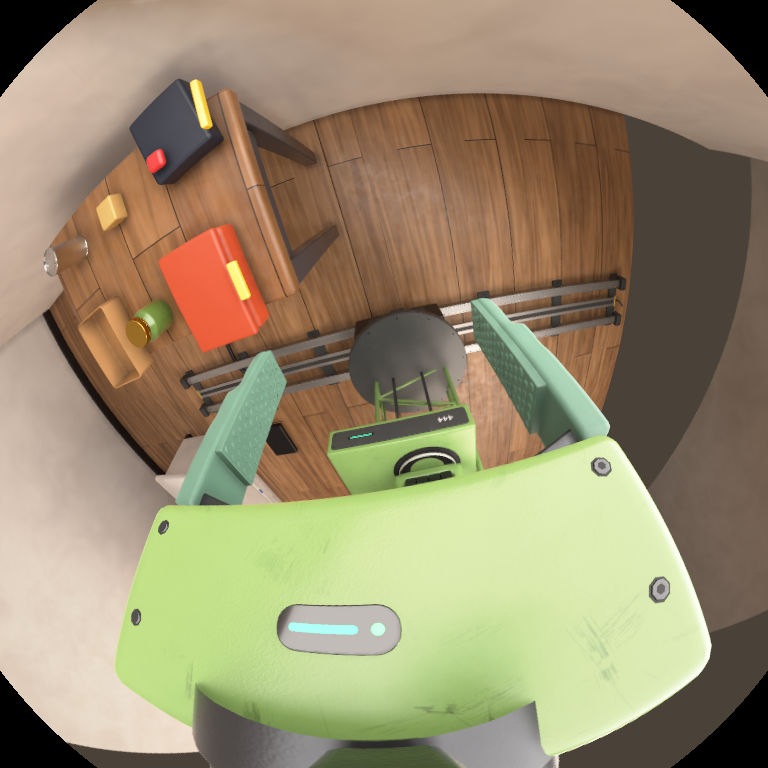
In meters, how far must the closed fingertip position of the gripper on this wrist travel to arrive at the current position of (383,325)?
0.935

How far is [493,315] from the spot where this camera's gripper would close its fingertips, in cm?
6.1

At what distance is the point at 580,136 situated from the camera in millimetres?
750

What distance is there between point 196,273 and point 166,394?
165.9 centimetres

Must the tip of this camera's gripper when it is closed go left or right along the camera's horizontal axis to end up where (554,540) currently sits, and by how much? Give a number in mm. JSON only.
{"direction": "right", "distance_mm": 31}

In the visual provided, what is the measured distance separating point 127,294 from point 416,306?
112.4cm

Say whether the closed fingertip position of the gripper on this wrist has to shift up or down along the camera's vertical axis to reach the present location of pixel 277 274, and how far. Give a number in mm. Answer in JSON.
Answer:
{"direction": "up", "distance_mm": 159}

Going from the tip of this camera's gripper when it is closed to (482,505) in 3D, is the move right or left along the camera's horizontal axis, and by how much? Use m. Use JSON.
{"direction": "right", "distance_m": 0.022}

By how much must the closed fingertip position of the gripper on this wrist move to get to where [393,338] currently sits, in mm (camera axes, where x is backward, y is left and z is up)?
(-949, -43, 153)

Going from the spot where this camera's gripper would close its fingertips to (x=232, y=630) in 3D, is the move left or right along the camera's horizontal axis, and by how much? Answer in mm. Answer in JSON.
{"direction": "left", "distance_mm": 18}

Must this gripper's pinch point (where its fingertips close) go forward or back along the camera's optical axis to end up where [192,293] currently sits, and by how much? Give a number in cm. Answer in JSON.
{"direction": "forward", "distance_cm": 21.7}

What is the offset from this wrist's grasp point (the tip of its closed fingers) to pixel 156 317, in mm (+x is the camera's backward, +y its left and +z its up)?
(-254, 404, 99)

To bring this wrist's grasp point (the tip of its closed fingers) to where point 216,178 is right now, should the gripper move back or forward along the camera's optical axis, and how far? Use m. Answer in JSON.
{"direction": "forward", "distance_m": 0.175}

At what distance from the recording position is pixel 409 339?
1.099 meters

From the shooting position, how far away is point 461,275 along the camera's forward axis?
1.202m

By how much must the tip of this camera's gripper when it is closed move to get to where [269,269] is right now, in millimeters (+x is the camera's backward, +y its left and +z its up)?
(-279, 182, 167)

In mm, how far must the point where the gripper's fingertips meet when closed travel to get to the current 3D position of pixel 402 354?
1001

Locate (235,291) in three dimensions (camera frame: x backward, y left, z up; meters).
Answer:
(-0.370, 0.217, 0.135)

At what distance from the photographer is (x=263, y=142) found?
440mm

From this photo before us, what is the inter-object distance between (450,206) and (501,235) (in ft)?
0.870
